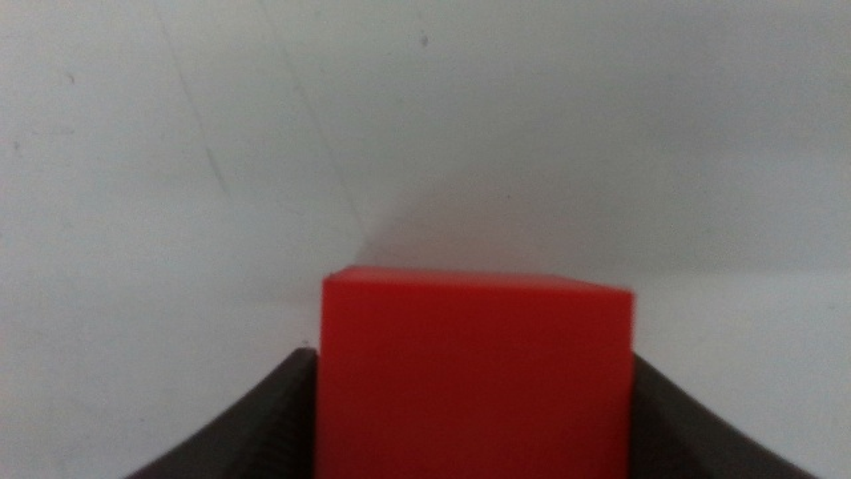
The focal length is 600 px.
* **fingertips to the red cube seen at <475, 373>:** 2.3 cm.
